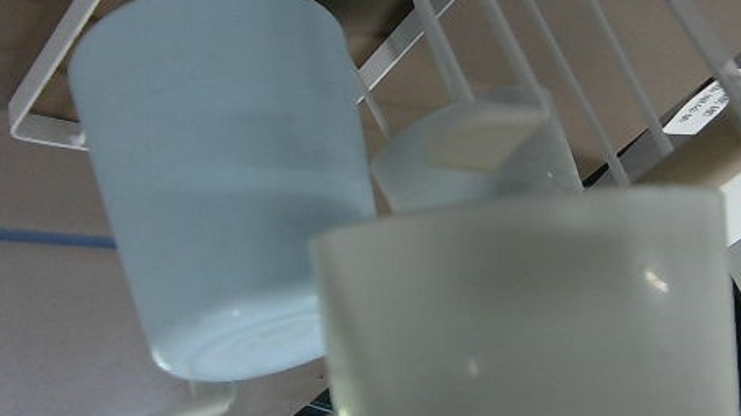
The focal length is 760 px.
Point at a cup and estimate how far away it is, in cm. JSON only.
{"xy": [215, 90], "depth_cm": 17.8}
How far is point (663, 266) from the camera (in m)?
0.110
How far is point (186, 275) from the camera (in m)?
0.165
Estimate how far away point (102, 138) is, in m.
0.184
